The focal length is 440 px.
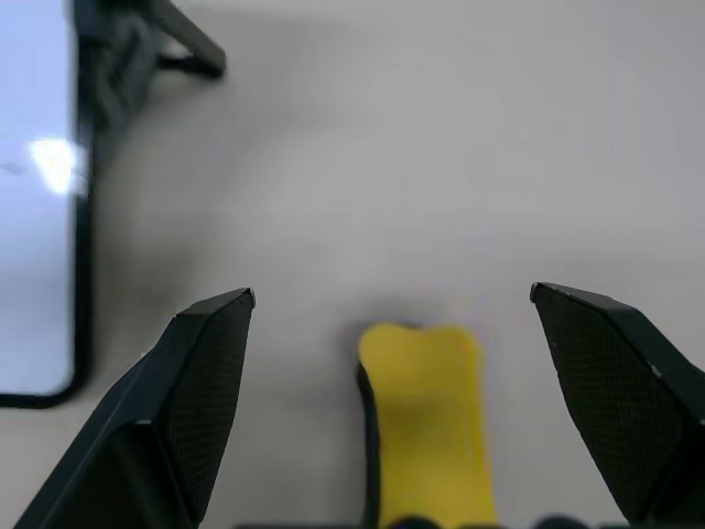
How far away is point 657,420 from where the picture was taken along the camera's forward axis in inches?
2.51

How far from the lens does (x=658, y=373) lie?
64mm

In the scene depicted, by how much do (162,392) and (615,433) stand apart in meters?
0.07

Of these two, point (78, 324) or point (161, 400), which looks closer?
point (161, 400)

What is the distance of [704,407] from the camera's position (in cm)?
5.8

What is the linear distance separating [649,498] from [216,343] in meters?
0.07

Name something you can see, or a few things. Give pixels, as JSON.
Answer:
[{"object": "eraser", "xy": [429, 413]}]

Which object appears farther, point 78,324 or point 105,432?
point 78,324

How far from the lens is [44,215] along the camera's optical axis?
0.396 ft

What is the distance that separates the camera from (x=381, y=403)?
12.9cm

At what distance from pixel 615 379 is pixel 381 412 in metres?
0.07

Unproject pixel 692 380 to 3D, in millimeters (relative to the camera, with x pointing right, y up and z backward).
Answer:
(50, -17, -62)

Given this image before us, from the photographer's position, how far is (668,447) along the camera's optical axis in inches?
2.45

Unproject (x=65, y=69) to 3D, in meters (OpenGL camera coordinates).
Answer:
(-0.077, 0.054, -0.118)

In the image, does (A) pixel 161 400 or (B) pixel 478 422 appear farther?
(B) pixel 478 422

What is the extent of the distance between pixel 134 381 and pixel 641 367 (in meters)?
0.08

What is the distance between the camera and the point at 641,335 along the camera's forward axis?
0.07 m

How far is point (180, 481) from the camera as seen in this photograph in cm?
6.3
